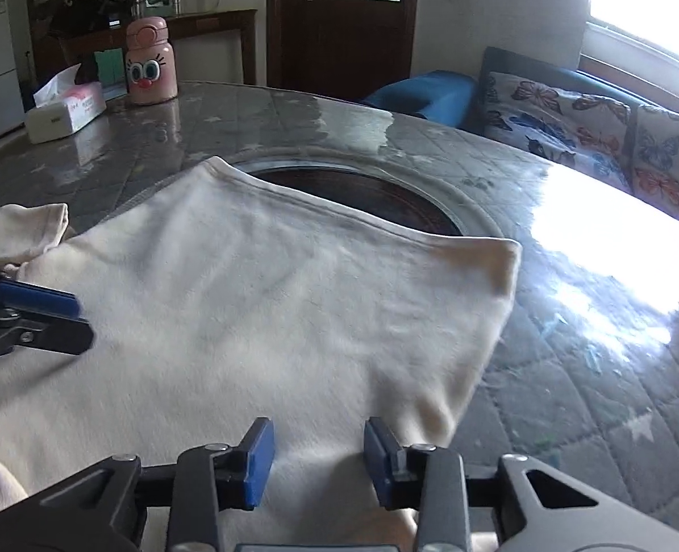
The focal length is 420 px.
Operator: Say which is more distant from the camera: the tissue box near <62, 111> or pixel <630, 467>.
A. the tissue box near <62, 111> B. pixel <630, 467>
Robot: A.
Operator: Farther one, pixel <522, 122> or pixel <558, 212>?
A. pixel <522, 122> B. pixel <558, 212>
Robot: A.
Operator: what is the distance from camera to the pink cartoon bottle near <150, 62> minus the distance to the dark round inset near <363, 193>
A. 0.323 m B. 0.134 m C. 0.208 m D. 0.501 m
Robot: C.
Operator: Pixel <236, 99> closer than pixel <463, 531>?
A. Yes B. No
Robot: B.
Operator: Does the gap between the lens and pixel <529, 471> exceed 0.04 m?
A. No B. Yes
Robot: B.
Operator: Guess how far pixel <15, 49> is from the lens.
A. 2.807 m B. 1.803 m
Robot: A.
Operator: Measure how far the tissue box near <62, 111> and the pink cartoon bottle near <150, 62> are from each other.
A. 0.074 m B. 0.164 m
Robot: B.
